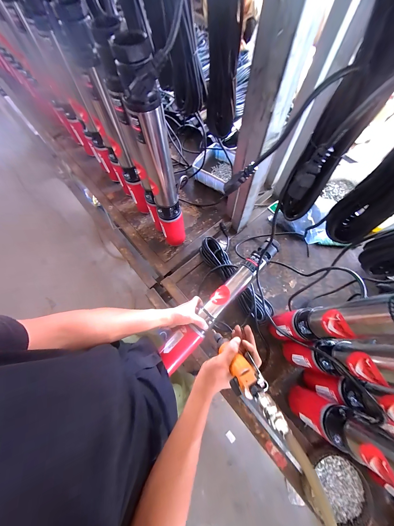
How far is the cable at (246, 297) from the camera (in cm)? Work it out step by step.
Edges: (202, 242), (267, 320)
Physical span: about 34.3 cm
Span in pixels = sqrt((267 - 202)^2 + (320 - 242)^2) = 102 px
Focal length: about 190 px
Distance from the camera = focal length * physical span / span in pixels = 190 * 34.3 / 102 = 63.9 cm
